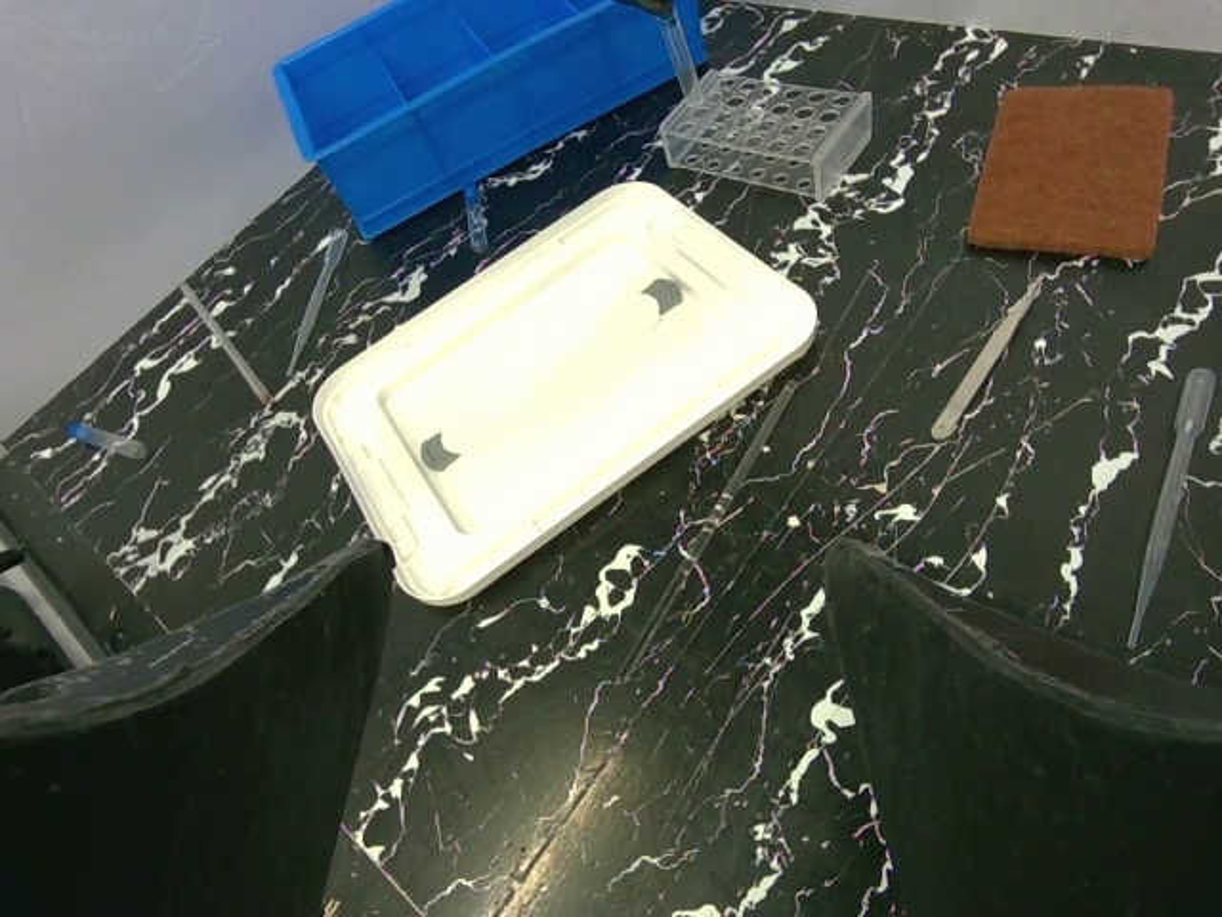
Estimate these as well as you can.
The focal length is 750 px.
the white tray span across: 29 cm
